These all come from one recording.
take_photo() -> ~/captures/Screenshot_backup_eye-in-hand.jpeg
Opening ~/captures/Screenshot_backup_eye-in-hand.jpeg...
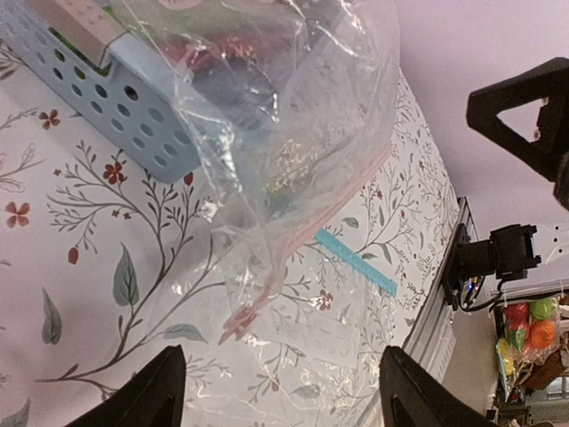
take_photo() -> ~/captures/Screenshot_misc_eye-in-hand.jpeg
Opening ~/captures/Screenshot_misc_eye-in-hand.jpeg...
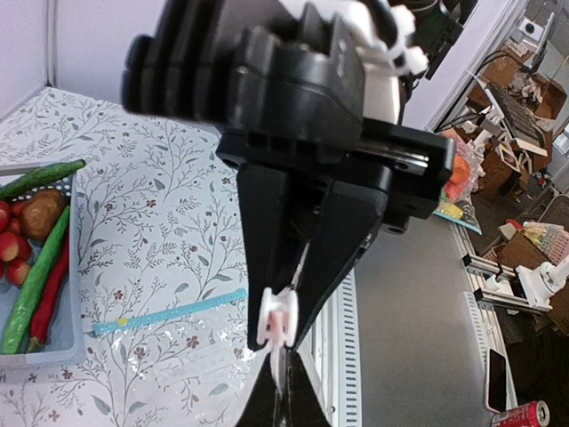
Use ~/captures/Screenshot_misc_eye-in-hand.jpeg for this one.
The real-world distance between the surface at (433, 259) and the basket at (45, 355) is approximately 76.1 cm.
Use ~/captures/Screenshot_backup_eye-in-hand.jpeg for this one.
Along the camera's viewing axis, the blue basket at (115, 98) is 11.3 cm out.
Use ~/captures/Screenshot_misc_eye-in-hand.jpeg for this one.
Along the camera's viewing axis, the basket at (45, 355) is 21.5 cm out.
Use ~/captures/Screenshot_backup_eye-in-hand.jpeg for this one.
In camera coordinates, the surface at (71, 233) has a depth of 12.6 cm.
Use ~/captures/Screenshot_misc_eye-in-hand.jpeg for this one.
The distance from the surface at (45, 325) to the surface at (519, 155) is 491.0 cm.
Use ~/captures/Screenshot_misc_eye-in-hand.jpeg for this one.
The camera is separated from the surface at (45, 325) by 28.0 cm.
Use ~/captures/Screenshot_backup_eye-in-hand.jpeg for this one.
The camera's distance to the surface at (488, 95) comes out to 10.1 cm.
